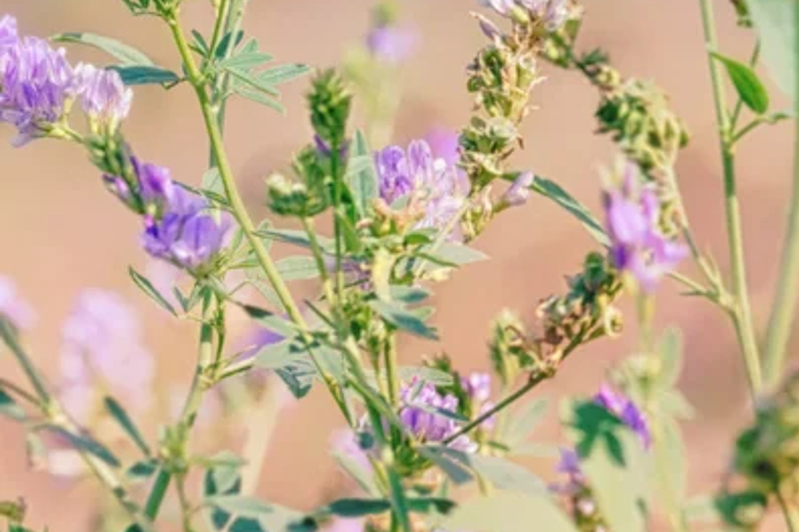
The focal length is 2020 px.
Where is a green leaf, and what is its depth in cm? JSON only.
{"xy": [613, 476], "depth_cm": 24.9}
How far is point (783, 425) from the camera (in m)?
0.234
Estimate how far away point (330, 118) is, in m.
0.278
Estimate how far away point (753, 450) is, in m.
0.236
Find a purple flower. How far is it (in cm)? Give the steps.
Location: (104, 355)
Opposite edges: (94, 415), (98, 288)
Size in the image = sqrt((98 - 94)^2 + (415 - 288)^2) = 127 px
Real size: about 2.6 cm
Depth = focal length * real size / size in the image = 2020 * 2.6 / 127 = 41.4 cm
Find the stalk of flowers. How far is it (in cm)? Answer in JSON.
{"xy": [508, 71], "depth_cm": 33.0}
